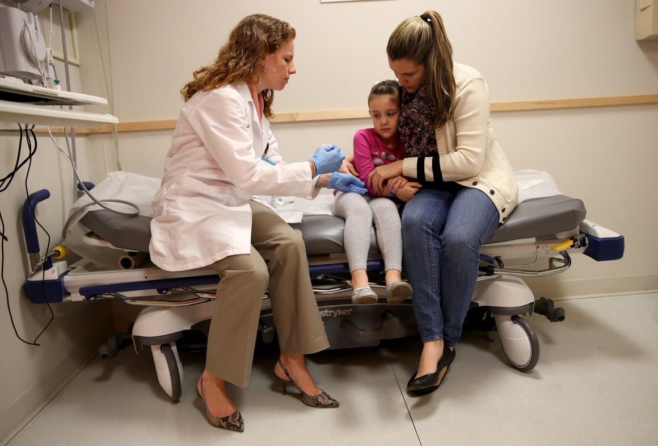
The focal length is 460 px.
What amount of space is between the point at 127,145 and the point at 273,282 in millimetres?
1124

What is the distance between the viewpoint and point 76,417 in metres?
1.54

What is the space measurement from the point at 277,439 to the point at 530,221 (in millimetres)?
1095

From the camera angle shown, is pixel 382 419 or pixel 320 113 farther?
pixel 320 113

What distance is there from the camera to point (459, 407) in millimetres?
1495

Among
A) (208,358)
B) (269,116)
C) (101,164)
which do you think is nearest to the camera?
(208,358)

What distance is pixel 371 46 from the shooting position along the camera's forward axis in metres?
2.13

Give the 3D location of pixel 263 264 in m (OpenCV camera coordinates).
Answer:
(-0.20, 0.13, 1.42)

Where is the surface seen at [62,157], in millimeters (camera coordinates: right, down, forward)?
(-1081, -267, 1865)

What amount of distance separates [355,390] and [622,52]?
1.99 metres

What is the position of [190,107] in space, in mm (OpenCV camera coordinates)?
(-438, -367, 1461)

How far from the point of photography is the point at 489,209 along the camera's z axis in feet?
5.11

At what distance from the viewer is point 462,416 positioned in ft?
4.75

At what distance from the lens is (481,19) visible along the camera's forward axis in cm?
213

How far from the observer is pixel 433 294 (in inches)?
59.2

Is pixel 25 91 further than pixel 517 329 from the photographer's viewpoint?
No

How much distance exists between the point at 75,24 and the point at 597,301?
9.12 ft

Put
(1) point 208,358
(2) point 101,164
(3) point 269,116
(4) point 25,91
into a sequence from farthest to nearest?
(2) point 101,164 → (3) point 269,116 → (1) point 208,358 → (4) point 25,91

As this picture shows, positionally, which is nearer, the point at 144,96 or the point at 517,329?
the point at 517,329

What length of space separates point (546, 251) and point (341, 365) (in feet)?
2.89

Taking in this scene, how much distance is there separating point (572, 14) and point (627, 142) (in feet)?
2.23

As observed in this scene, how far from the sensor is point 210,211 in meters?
1.43

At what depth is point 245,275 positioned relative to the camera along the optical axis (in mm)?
1360
